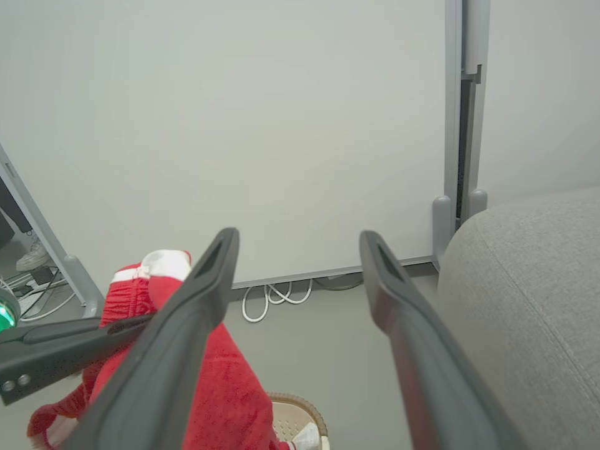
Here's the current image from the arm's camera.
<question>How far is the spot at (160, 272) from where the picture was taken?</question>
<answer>approximately 17.1 centimeters</answer>
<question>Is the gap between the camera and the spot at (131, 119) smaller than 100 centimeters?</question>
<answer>yep</answer>
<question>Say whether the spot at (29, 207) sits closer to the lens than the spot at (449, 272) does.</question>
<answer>nope</answer>
